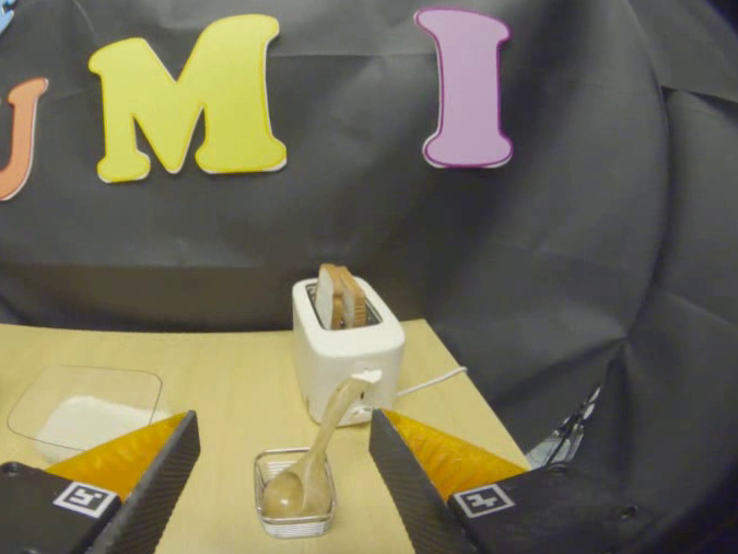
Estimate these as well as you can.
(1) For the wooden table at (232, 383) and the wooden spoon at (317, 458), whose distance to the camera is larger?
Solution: wooden table
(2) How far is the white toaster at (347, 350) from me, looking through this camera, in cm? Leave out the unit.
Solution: 38.5
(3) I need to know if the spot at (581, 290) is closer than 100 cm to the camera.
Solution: Yep.
